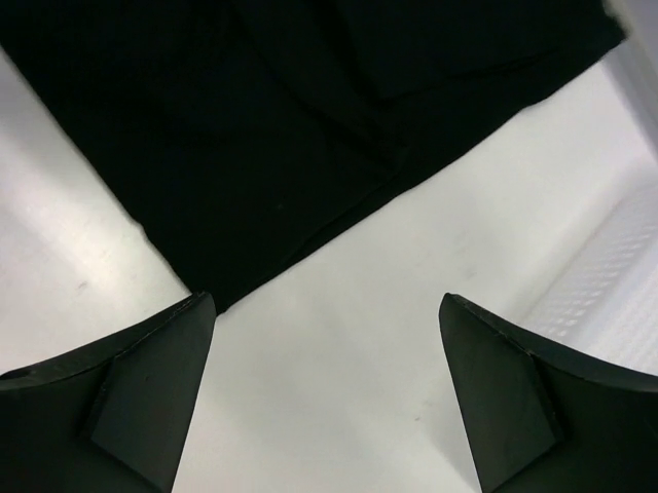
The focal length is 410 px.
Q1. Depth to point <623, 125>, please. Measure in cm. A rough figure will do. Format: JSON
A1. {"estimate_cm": 41}

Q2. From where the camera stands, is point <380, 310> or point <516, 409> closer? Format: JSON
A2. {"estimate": "point <516, 409>"}

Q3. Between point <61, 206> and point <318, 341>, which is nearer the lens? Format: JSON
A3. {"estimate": "point <61, 206>"}

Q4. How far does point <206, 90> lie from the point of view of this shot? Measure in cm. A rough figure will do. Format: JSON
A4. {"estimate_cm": 30}

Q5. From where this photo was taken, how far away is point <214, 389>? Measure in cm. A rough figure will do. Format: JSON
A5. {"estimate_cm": 33}

